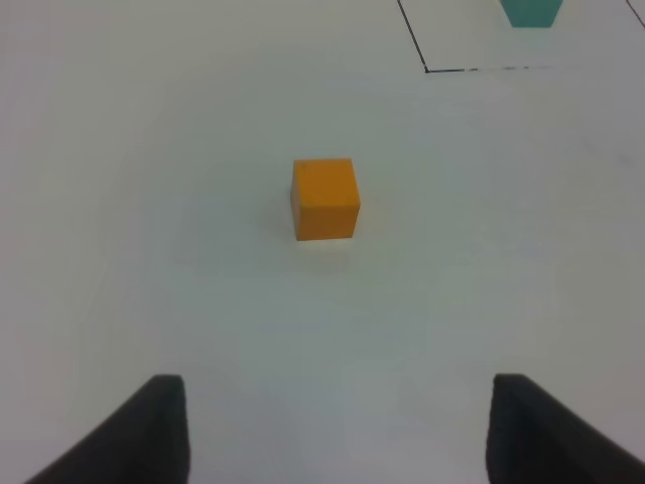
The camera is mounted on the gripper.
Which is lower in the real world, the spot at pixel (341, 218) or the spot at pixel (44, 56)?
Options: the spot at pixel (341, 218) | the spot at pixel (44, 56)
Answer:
the spot at pixel (44, 56)
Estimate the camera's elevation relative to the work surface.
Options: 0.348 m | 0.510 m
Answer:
0.348 m
